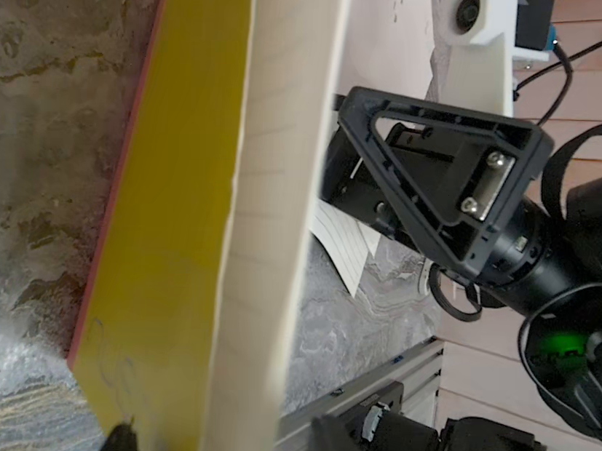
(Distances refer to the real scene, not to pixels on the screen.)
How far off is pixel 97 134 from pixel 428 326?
597 mm

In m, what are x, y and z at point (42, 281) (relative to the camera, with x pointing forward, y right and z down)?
(0.180, -0.101, 0.021)

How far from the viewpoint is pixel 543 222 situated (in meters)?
0.283

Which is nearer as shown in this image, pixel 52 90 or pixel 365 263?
pixel 52 90

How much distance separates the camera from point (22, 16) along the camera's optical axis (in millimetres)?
153

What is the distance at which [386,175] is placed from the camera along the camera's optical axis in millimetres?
208

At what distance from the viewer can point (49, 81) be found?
0.547 feet

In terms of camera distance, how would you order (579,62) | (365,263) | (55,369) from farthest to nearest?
(579,62), (365,263), (55,369)

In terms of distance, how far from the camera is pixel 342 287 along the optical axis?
438 mm

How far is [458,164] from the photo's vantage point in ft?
0.705

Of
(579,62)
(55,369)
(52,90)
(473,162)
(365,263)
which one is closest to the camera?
(52,90)

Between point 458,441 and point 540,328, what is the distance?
8.28 inches

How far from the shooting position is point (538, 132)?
212 millimetres

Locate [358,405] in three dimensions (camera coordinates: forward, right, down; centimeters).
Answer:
(51.1, 5.0, 15.9)

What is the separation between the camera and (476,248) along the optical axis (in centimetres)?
21.5

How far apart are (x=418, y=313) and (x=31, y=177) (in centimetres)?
55.5

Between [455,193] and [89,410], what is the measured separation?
17.9 centimetres

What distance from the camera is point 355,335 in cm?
48.0

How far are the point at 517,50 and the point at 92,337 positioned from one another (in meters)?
0.238

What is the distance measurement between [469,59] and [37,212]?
0.227 meters

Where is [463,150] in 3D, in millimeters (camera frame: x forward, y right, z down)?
(214, 65, -31)

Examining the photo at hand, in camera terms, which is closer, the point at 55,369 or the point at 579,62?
the point at 55,369

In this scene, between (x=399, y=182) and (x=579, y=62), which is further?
(x=579, y=62)
